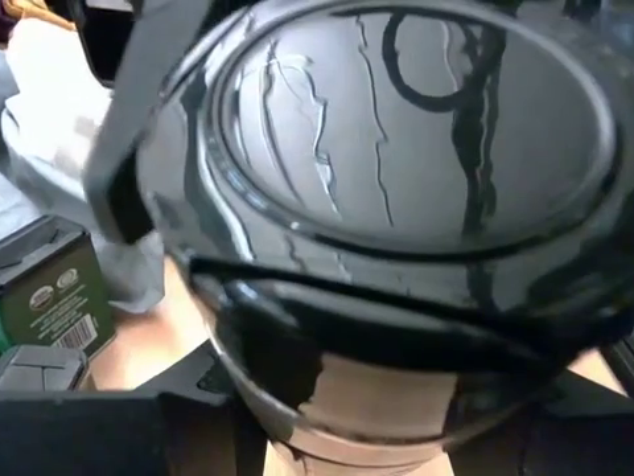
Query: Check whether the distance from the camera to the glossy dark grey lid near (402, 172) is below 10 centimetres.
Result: yes
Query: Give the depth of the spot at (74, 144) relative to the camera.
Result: 26.8 centimetres
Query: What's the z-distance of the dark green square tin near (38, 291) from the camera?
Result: 19.6 centimetres
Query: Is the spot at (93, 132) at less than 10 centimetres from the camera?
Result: no
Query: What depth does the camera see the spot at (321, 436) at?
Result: 6.5 centimetres
